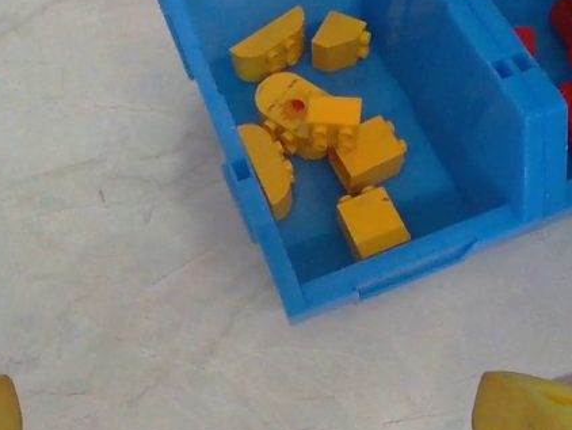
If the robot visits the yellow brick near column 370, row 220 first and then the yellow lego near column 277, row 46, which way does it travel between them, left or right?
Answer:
left
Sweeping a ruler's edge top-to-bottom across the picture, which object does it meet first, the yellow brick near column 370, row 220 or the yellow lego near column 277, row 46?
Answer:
the yellow lego
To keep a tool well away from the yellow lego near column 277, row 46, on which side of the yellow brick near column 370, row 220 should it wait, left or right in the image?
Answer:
right
